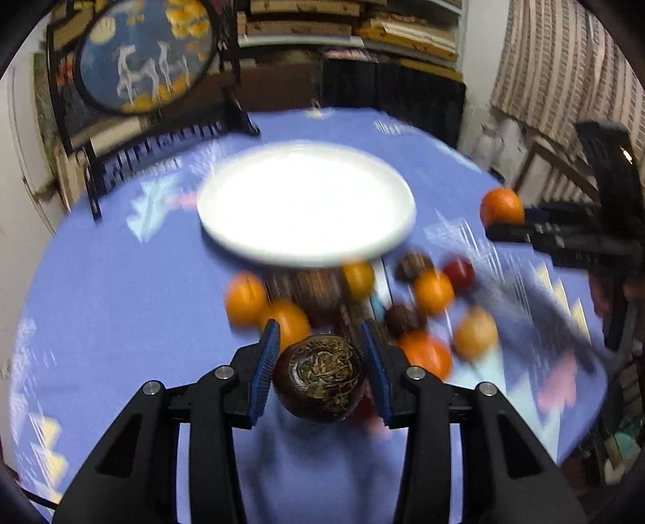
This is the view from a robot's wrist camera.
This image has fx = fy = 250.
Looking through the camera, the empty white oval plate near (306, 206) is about 11.5in away.
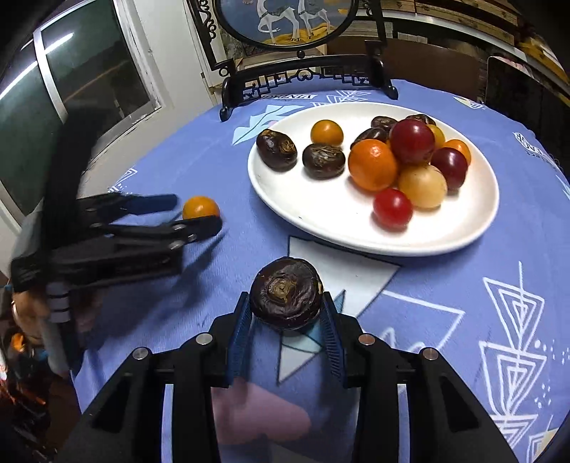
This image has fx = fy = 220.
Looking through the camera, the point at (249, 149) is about 11.2in away.
